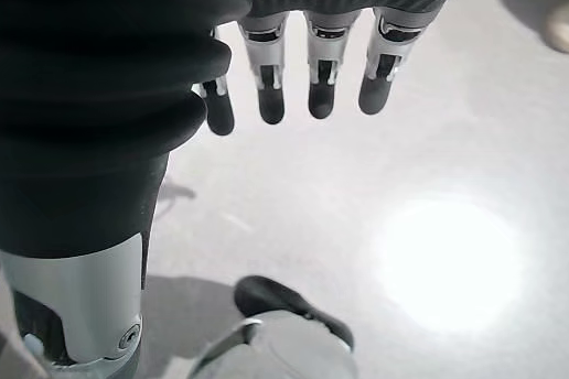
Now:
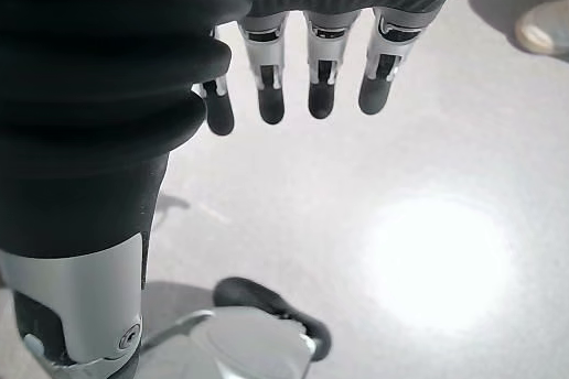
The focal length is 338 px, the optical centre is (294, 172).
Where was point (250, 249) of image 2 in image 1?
[270, 248]
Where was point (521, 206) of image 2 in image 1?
[550, 212]
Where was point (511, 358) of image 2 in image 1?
[537, 368]
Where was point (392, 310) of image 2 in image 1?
[413, 315]
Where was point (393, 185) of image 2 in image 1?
[416, 187]
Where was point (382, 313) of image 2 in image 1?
[403, 318]
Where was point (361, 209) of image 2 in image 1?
[383, 211]
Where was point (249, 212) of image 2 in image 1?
[269, 211]
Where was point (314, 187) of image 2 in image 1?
[335, 188]
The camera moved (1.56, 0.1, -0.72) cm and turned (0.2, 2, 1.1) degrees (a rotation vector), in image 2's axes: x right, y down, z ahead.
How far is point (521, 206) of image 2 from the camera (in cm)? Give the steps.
In image 1: (550, 212)
Lens distortion: small
Corrected for the turn = (550, 212) rotated by (-0.2, -2, -1.1) degrees = (533, 207)
Disparity in x = 533 - 521 = 12 px
Pixels from centre = 533 - 294 = 239 px
Depth = (focal length * move right - pixels from centre * move ahead) / disparity = (338 * 1.56 - 239 * (-0.72)) / 12 = (527.28 - (-172.08)) / 12 = 699.36 / 12 = 58.3 cm
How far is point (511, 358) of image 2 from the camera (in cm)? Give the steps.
In image 1: (537, 368)
Lens distortion: small
Corrected for the turn = (537, 368) rotated by (-0.2, -2, -1.1) degrees = (524, 360)
Disparity in x = 524 - 511 = 13 px
Pixels from centre = 524 - 294 = 230 px
Depth = (focal length * move right - pixels from centre * move ahead) / disparity = (338 * 1.56 - 230 * (-0.72)) / 13 = (527.28 - (-165.6)) / 13 = 692.88 / 13 = 53.3 cm
